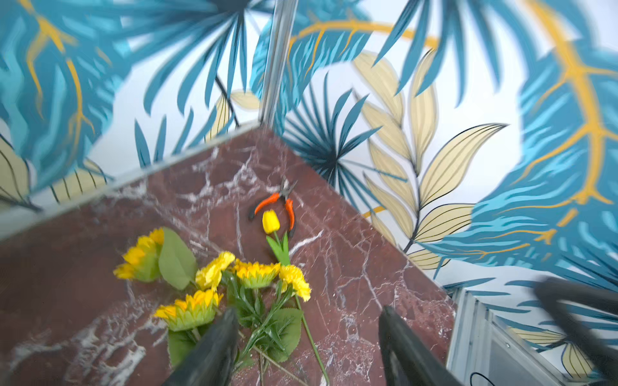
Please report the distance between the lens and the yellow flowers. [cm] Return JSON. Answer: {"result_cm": 37.2}
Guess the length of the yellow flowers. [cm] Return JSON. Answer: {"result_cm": 6.9}
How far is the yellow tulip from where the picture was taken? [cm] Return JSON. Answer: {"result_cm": 46.5}
